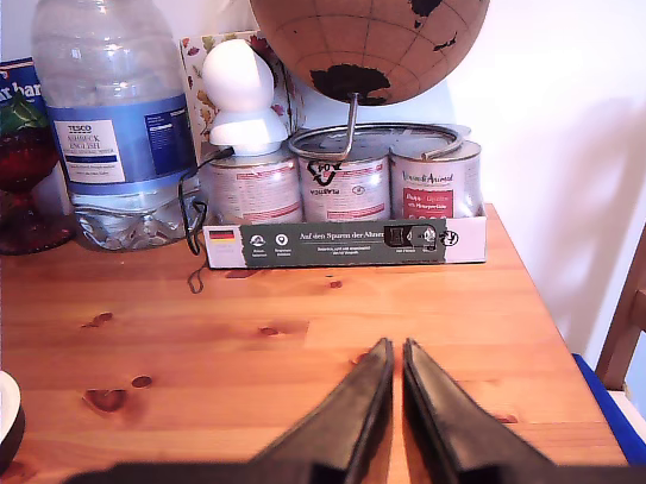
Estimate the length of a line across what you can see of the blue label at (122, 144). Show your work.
Actual span ~ 10.1 cm
Opposite edges: (119, 106), (127, 193)
Span in the image = sqrt((127 - 119)**2 + (193 - 106)**2) = 87 px
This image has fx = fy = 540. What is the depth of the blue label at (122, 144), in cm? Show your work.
Depth = focal length * actual span / span in the image = 540 * 10.1 / 87 = 62.7 cm
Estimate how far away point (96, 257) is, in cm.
66.3
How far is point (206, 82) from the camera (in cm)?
57.7
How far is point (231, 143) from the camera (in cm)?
59.0
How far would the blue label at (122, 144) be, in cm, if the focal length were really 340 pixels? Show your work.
Depth = focal length * actual span / span in the image = 340 * 10.1 / 87 = 39.5 cm
